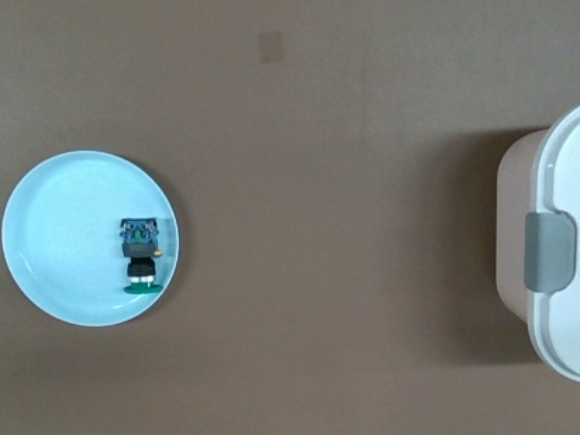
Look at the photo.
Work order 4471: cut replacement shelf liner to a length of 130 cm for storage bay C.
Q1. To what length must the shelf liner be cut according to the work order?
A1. 130 cm

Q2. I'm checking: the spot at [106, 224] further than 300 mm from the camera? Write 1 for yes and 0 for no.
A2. 1

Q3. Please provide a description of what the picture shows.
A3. The picture shows, from above, a small figurine on a light blue plate at the left and a partly visible pale container with a grey latch at the right.

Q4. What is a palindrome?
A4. A palindrome is a word or phrase that reads the same forwards and backwards.

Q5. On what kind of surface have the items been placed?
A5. The items are on a plain, flat brown surface.

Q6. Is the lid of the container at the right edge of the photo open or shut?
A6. Shut

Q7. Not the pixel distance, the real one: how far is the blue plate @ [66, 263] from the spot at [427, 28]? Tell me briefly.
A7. About 446 mm, straight-line.

